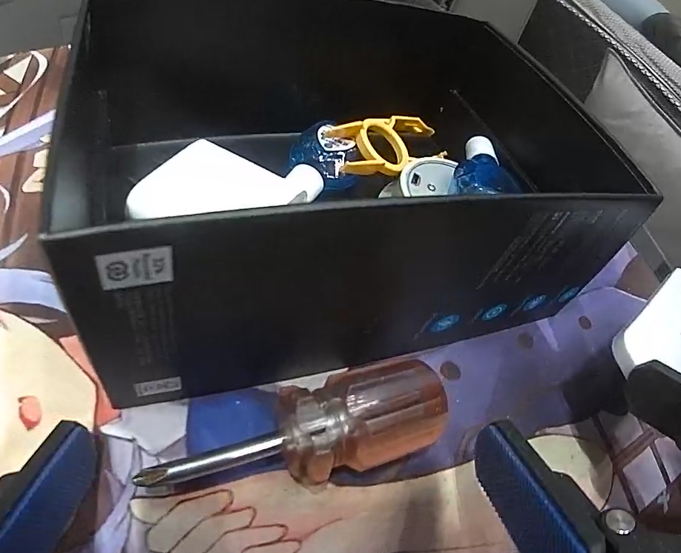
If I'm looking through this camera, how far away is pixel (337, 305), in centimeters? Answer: Maybe 10.6 cm.
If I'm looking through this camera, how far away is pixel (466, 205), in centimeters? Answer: Maybe 9.1 cm.
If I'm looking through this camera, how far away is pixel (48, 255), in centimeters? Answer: Maybe 6.1 cm.
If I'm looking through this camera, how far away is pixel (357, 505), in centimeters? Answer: Maybe 11.8 cm.
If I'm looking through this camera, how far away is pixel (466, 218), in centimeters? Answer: Maybe 9.4 cm.
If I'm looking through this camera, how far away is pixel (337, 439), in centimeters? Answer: Maybe 10.6 cm.
